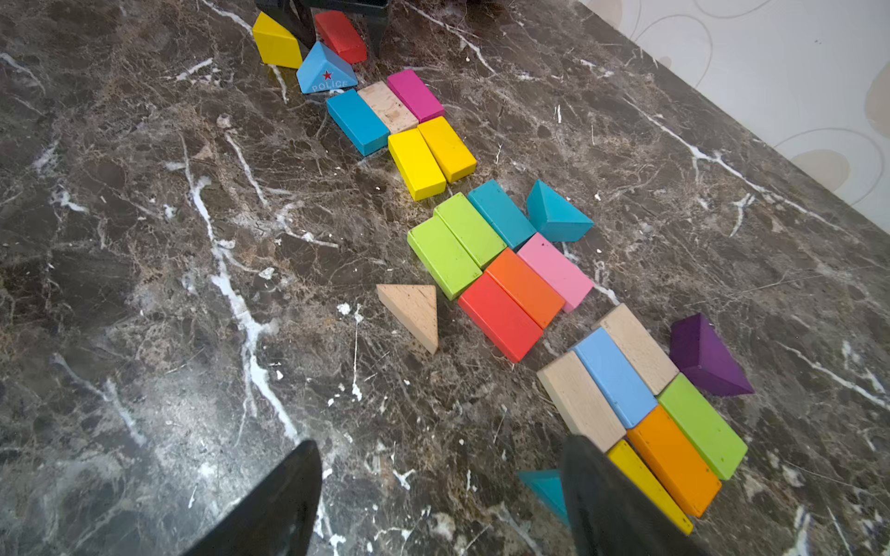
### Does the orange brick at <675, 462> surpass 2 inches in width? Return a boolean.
False

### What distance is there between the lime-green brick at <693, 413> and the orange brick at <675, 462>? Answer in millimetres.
About 36 millimetres.

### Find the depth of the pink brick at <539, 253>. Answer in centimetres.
Depth: 25 centimetres.

